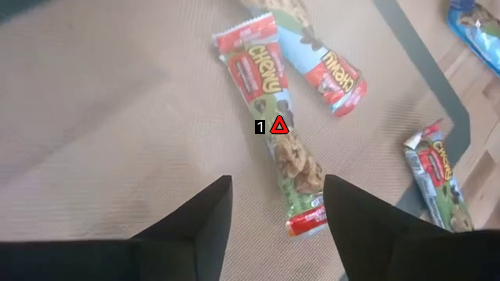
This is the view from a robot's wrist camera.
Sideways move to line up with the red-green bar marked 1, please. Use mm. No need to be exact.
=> right: 4 mm
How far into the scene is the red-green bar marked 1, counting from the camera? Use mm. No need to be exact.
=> ~148 mm
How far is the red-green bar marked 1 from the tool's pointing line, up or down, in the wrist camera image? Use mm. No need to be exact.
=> up: 13 mm
